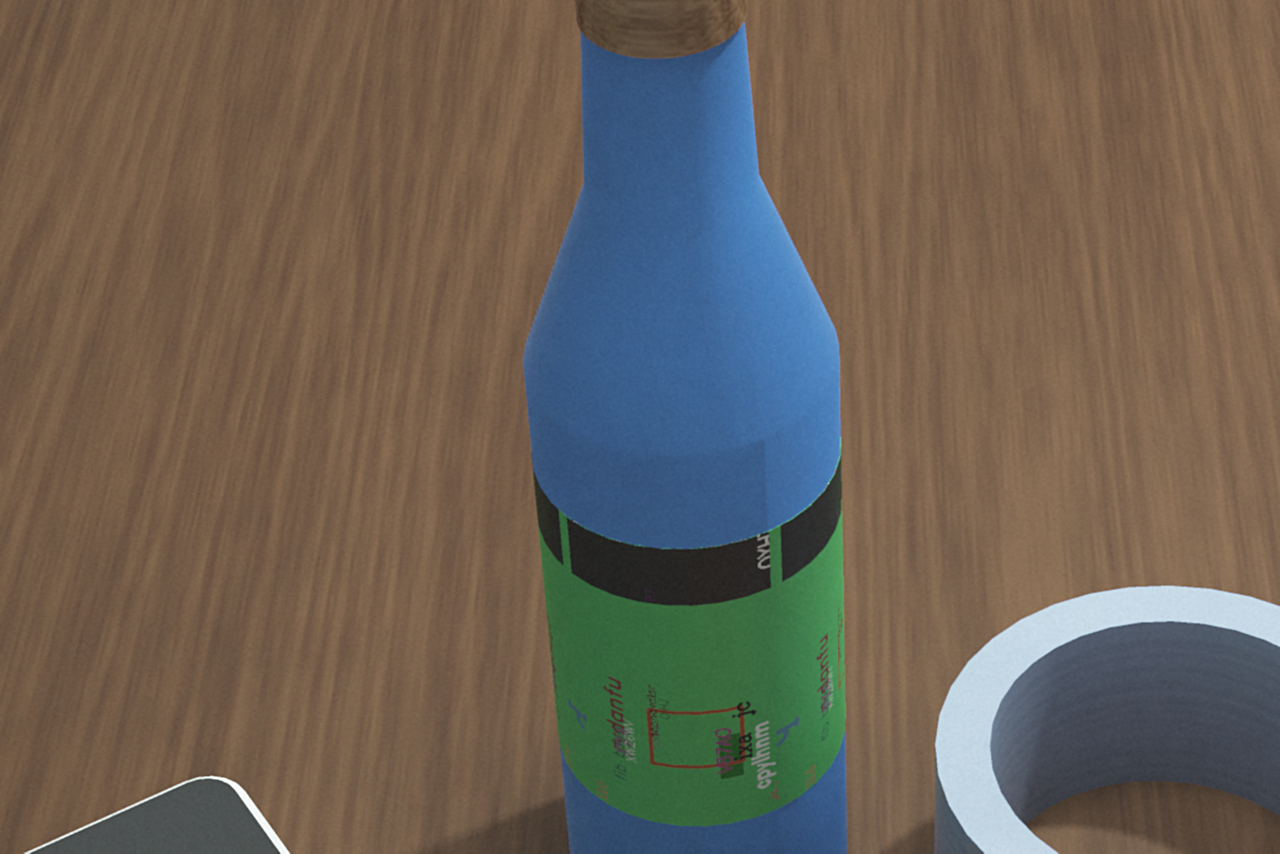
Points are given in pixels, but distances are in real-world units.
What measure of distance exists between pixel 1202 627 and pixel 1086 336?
0.166 m

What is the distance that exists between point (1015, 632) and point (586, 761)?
0.096 m

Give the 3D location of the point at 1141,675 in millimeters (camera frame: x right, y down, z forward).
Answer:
(107, 53, 687)

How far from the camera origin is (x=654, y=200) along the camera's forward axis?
0.569 metres

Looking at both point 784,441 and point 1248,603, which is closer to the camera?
point 784,441

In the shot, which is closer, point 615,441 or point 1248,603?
point 615,441

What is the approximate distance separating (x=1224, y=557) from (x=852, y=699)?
3.93 inches

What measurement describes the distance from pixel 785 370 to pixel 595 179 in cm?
5.1

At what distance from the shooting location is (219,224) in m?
0.888

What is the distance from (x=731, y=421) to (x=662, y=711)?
0.238 feet

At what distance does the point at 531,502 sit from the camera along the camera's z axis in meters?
0.791

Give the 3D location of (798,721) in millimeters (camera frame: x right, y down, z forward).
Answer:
(32, 59, 641)

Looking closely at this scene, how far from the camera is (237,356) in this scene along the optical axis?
842mm

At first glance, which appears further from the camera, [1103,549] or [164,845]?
[1103,549]

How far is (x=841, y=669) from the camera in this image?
0.654m

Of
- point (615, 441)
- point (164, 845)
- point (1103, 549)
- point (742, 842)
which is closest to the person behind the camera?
point (615, 441)

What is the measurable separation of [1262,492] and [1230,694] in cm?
10.5

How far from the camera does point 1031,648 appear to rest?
0.673 metres

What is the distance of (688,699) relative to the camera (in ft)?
2.058

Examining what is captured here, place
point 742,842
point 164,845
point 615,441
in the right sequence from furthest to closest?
point 164,845
point 742,842
point 615,441

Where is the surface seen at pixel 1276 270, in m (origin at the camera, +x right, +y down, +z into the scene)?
(0.167, -0.041, 0.847)

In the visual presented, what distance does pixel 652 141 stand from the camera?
56.2cm

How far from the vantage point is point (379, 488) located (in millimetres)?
798
